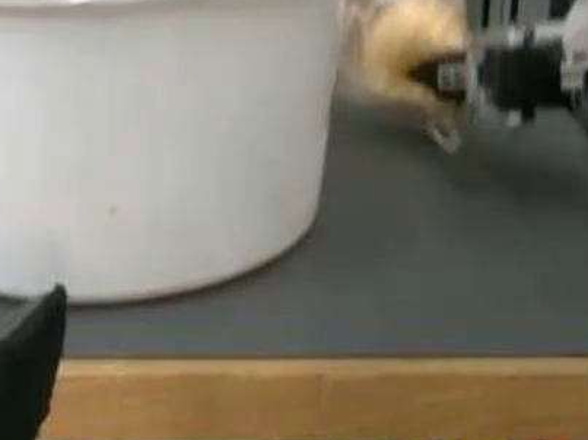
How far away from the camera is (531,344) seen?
0.275m

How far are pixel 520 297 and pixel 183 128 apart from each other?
5.97 inches

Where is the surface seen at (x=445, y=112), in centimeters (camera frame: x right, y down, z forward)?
(9.8, -5.1, 47.3)

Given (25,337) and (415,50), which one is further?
(415,50)

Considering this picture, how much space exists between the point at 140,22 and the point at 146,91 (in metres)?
0.019

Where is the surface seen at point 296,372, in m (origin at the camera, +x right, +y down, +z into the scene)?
(0.001, 0.043, 0.263)

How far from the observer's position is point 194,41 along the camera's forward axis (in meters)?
0.258

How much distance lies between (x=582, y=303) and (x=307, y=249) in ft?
0.413

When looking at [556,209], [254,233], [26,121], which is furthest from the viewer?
[556,209]

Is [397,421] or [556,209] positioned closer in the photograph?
[397,421]

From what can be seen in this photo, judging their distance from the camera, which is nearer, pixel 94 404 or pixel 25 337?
pixel 25 337

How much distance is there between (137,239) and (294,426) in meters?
0.082

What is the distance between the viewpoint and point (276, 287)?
0.313 m

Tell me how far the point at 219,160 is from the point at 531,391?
0.136 m

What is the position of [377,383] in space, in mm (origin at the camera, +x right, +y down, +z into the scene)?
(31, 46, 263)

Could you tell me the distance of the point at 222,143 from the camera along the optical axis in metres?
0.281

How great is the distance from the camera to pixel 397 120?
547 millimetres

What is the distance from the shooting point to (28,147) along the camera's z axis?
261 mm

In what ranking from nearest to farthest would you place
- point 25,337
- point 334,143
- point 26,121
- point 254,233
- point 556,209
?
point 25,337, point 26,121, point 254,233, point 556,209, point 334,143

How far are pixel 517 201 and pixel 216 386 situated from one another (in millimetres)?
216

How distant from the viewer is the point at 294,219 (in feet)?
1.078

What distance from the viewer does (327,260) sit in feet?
1.112

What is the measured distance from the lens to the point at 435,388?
263mm
